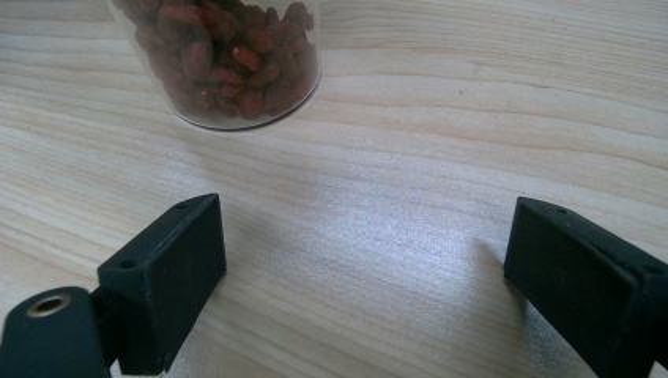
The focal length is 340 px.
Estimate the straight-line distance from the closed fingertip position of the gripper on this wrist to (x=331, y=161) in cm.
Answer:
1.9

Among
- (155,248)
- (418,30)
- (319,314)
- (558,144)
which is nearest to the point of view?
(155,248)

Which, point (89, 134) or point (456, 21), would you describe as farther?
point (456, 21)

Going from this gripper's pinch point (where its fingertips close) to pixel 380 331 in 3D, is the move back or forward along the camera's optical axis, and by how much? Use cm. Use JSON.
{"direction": "back", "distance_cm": 2.1}

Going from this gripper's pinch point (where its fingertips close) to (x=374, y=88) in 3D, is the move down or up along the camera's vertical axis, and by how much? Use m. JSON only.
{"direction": "up", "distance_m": 0.046}

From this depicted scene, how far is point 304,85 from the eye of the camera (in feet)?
0.413

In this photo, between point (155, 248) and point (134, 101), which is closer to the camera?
point (155, 248)

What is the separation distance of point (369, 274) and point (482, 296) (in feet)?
0.106

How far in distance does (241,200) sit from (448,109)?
0.270 feet

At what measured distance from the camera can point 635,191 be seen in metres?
0.112

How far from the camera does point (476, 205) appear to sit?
0.109 meters

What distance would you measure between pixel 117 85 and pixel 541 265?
0.156m

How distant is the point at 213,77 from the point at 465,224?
9.0 centimetres

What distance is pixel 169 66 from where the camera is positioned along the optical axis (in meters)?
0.103

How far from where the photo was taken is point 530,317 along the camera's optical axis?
0.304 ft

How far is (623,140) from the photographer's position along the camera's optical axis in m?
0.122

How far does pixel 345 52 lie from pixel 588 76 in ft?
0.324

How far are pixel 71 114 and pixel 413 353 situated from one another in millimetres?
145

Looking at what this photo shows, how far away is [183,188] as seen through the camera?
0.371ft

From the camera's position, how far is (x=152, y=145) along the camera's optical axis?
0.399 feet

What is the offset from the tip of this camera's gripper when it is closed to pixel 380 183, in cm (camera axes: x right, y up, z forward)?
(0.7, 0.8, 0.1)

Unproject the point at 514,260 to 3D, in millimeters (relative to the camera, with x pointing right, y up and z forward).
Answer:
(45, -18, 85)

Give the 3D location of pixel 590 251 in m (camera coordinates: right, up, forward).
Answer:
(0.047, -0.011, 0.062)

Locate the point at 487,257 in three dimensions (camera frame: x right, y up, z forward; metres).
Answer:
(0.046, -0.020, 0.101)

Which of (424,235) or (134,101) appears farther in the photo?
(134,101)

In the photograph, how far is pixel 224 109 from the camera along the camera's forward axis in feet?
0.377

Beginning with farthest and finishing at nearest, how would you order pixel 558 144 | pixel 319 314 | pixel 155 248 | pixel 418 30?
1. pixel 418 30
2. pixel 558 144
3. pixel 319 314
4. pixel 155 248
